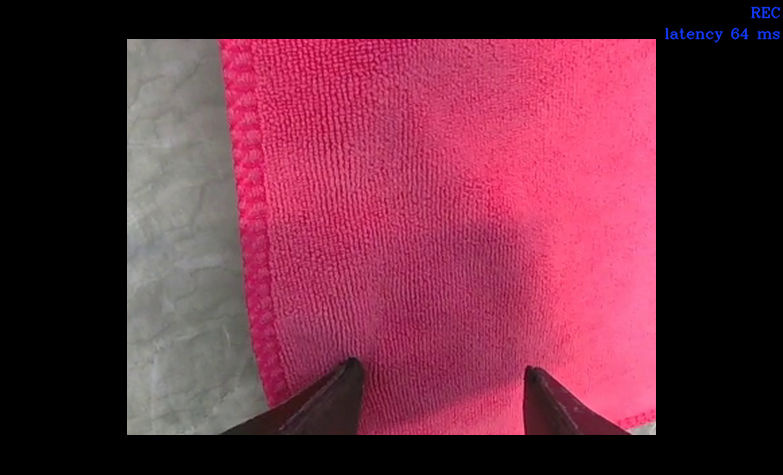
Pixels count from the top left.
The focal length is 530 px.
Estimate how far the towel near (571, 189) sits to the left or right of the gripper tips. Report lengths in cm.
3.7 centimetres to the right or so.
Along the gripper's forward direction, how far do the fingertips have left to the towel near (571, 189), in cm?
4.3 centimetres or so.
